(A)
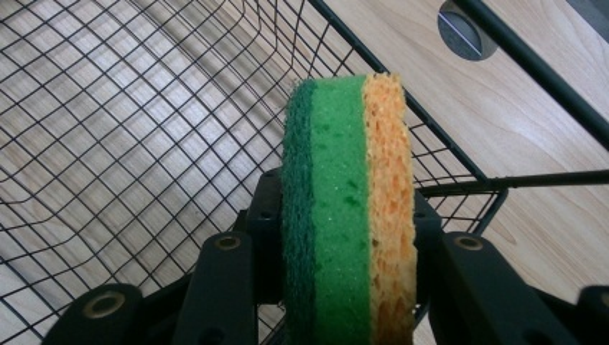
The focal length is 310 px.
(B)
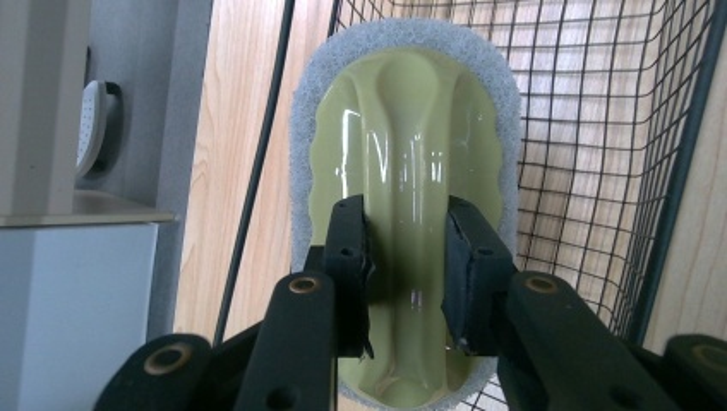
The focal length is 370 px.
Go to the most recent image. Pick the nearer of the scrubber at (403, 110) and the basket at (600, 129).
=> Looks like the scrubber.
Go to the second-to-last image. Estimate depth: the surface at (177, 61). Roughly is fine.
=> Looks like 17 cm.
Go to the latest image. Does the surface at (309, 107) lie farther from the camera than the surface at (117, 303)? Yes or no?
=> No
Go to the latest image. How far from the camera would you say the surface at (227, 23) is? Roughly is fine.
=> About 34 cm from the camera.
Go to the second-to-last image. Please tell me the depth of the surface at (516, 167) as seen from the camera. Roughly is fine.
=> Around 21 cm.
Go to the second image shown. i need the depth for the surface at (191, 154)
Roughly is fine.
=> 129 cm.
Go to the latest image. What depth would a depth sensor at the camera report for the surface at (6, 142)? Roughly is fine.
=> That's 94 cm.
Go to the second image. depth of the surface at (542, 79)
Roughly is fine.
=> 20 cm from the camera.
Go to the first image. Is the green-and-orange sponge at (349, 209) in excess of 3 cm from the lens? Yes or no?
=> Yes
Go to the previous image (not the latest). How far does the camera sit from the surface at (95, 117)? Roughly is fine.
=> About 16 cm from the camera.
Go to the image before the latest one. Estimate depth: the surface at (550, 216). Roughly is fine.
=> Somewhere near 21 cm.
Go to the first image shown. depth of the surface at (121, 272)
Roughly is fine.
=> 15 cm, roughly.
